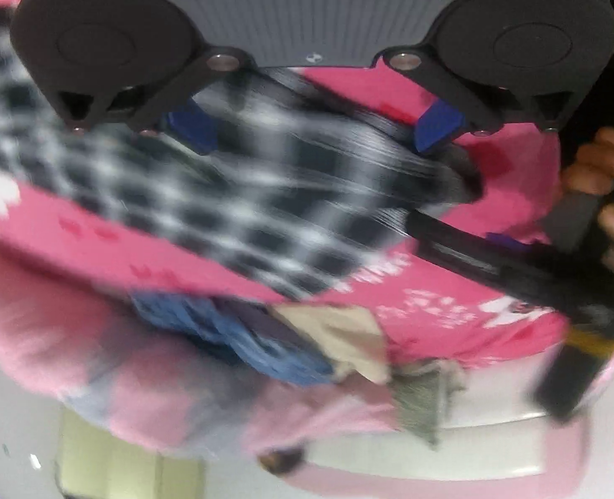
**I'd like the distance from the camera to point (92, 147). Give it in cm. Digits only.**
20.0

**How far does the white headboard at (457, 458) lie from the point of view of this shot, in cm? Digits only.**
72.3

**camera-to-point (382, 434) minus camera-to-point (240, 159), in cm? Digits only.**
76.2

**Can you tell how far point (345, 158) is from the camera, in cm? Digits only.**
19.0

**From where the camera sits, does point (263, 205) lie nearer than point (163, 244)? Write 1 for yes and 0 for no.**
1

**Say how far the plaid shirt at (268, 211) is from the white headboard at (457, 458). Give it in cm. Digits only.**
96.3

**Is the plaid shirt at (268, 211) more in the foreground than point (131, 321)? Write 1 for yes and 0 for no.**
1

